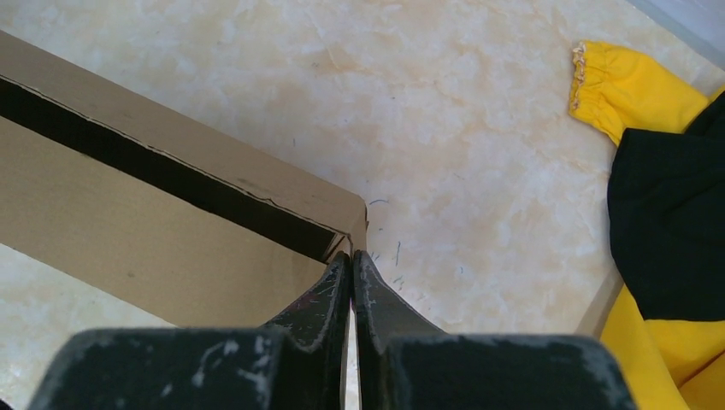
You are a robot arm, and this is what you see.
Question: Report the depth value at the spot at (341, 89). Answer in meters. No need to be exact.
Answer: approximately 0.38 m

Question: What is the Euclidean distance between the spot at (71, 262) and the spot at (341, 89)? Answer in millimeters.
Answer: approximately 276 mm

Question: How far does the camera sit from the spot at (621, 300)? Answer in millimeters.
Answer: approximately 351 mm

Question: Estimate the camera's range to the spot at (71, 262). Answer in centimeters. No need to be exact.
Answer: approximately 18 cm

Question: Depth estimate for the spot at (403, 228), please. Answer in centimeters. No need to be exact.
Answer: approximately 37 cm

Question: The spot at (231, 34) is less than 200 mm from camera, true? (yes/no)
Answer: no

